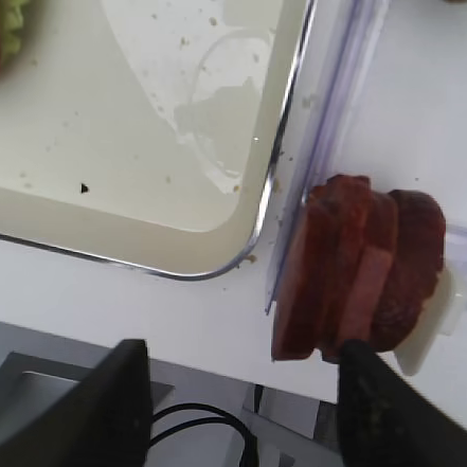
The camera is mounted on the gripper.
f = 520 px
(1) From the camera's own point of view, is the cream-white rectangular tray at (114, 228) toward its right or left?
Solution: left
(2) To approach the red-brown round meat patties at (359, 271), should a gripper at the image's centre head right or left in the picture?
Solution: right
